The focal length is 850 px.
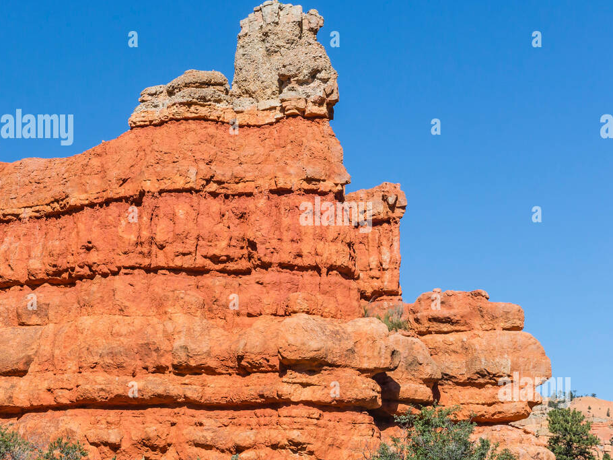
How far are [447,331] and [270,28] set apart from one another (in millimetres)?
15639

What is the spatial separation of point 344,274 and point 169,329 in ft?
22.0

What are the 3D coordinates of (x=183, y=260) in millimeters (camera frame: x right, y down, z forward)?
(-4443, 1096, 30953)

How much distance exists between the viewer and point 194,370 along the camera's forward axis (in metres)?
29.1

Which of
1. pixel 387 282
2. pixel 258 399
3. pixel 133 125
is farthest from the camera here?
pixel 387 282

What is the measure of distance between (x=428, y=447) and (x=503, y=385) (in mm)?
8134

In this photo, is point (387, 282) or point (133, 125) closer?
point (133, 125)

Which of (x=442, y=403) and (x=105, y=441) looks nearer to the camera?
(x=105, y=441)

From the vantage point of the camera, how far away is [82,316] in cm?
3120

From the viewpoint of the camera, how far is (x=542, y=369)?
37.3m

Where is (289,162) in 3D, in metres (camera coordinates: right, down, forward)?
(-0.64, -2.48, 31.47)

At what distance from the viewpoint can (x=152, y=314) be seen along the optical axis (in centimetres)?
3031

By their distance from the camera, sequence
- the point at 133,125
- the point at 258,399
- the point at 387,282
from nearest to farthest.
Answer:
the point at 258,399
the point at 133,125
the point at 387,282

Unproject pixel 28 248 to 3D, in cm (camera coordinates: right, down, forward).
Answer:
(-1124, 74, 3490)

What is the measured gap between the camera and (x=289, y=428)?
89.7 ft

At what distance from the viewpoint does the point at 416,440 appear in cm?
3116

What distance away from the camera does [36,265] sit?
112 ft

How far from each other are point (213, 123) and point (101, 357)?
31.8ft

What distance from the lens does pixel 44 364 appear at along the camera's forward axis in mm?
31116

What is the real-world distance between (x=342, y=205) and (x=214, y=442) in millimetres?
9660

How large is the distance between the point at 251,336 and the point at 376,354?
429cm

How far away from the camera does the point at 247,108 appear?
109 feet

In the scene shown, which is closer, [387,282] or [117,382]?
[117,382]
